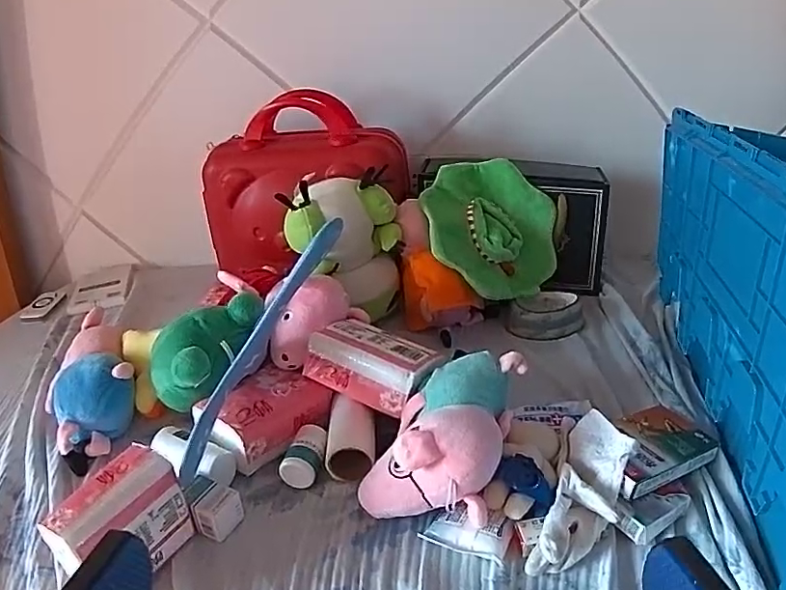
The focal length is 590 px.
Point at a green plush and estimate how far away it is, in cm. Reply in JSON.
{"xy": [489, 220], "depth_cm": 75.2}
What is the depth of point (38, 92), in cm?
81.5
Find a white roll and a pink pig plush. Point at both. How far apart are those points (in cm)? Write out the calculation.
White roll: at (349, 438), depth ≈ 52.5 cm
Pink pig plush: at (323, 303), depth ≈ 59.3 cm
Difference in the image plane ≈ 13.1 cm
Depth difference = 59.3 − 52.5 = 6.8 cm
Straight-line distance = √(difference in the image plane² + depth difference²) = √(13.1² + 6.8²) = 14.8 cm
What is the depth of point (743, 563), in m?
0.40
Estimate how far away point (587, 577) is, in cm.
41.8
